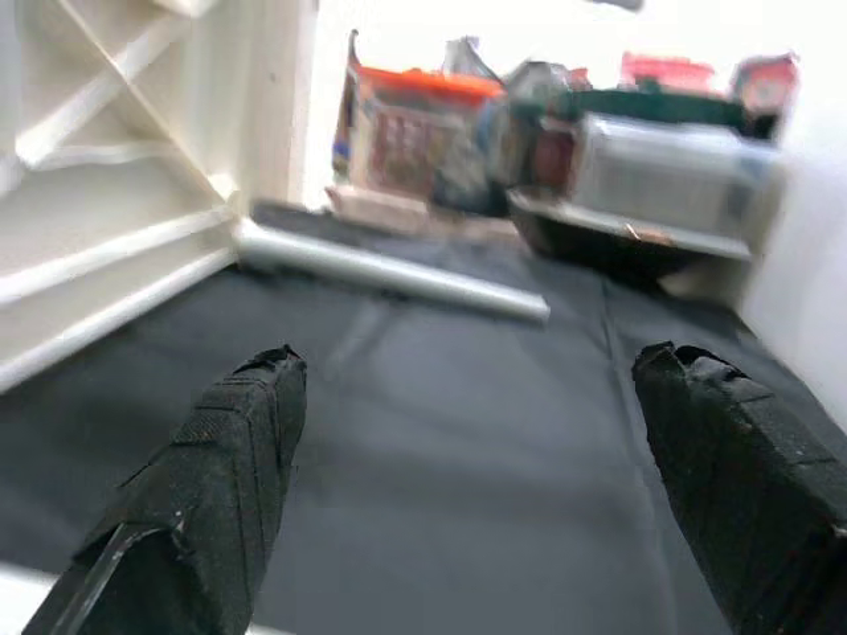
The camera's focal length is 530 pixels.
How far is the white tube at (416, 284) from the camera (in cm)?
61.0
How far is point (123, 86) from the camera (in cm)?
34.8
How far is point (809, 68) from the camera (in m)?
0.69
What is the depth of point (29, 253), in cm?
31.1
